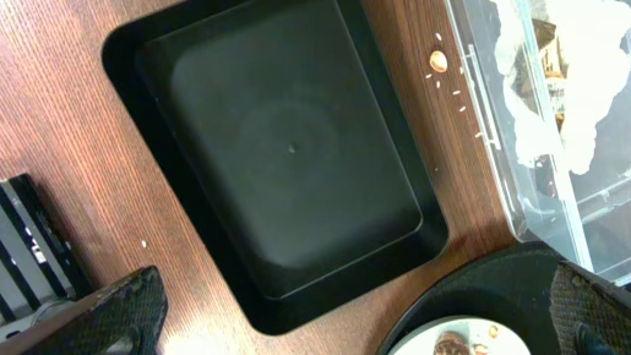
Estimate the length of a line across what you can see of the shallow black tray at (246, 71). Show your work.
Actual span ≈ 19.9 cm
Edges: (174, 190), (397, 101)
Span in the image = √((397 − 174)² + (190 − 101)²) = 240 px
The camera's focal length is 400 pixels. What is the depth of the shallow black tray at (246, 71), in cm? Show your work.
Distance = focal length × actual span / span in the image = 400 × 19.9 / 240 = 33.2 cm
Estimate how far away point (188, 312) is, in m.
0.356
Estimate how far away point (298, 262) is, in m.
0.369
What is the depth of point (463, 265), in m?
0.406
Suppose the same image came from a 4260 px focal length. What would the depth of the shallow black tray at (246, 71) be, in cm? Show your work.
Distance = focal length × actual span / span in the image = 4260 × 19.9 / 240 = 353.2 cm
